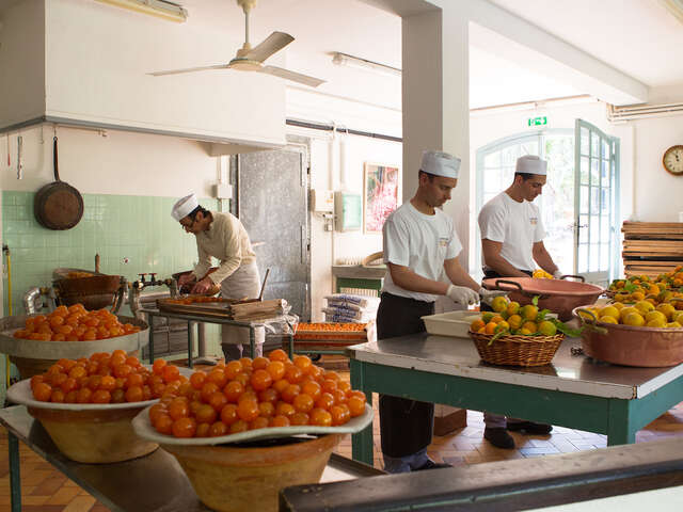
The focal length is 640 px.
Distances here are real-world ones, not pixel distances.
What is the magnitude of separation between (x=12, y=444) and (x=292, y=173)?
6193 millimetres

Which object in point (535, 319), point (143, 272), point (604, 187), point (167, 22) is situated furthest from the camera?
point (604, 187)

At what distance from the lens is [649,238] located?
8.33 meters

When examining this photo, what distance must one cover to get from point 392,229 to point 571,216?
25.1 ft

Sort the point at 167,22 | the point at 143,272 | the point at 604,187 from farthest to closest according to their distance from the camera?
the point at 604,187 → the point at 143,272 → the point at 167,22

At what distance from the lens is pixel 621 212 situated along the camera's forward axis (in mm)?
8664

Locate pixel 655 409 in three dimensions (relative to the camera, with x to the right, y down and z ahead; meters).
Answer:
(1.06, 0.52, 2.18)

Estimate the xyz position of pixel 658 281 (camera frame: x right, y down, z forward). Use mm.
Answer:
(1862, 147, 3775)

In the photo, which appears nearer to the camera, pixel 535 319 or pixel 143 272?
pixel 535 319

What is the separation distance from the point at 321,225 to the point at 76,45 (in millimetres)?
4371

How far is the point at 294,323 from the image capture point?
16.9ft

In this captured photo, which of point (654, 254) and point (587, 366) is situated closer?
point (587, 366)

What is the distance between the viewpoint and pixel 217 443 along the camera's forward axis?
1.20 metres

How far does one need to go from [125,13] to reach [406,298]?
308cm

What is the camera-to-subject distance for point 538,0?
203 inches

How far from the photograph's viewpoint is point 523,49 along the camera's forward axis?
5742 mm

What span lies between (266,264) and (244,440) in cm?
646

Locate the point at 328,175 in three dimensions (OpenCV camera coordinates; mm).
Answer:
(-176, -1065, 8508)

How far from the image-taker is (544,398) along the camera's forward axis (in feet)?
6.98

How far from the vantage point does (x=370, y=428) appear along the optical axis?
266 centimetres

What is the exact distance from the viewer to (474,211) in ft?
34.2

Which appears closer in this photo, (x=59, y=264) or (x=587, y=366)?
(x=587, y=366)

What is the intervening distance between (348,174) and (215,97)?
12.1ft
